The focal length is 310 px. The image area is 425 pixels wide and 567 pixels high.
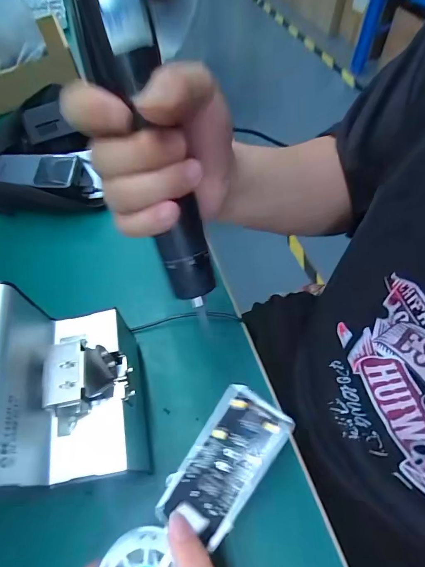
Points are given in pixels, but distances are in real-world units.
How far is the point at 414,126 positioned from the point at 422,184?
0.143ft

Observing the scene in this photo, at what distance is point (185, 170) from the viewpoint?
178 millimetres

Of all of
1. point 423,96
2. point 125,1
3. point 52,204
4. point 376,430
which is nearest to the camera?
point 125,1

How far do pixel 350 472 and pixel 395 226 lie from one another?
25.6cm

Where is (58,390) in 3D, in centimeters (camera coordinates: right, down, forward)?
(-10.6, 7.4, 20.1)

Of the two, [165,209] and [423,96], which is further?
[423,96]

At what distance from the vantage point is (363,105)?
0.313 meters

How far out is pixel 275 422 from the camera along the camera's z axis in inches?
8.82

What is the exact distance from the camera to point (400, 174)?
26.4 cm

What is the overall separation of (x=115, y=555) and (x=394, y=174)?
33.6 centimetres

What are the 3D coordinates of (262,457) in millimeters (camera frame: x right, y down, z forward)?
(32, 120, 218)

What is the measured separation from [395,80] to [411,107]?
0.040 metres

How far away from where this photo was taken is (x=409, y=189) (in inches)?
10.20

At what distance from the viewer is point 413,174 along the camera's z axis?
0.833 ft

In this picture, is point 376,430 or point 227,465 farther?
point 376,430

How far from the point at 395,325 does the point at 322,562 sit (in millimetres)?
208

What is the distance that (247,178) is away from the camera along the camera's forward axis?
26.0cm

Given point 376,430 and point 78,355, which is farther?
point 376,430

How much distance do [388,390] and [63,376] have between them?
0.926 ft

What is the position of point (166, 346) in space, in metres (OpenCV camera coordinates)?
(-0.052, 0.068, 0.327)

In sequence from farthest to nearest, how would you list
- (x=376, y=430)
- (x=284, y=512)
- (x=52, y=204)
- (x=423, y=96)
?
(x=52, y=204) > (x=376, y=430) > (x=284, y=512) > (x=423, y=96)

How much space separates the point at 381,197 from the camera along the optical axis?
0.284 metres

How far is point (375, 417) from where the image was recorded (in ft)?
1.032
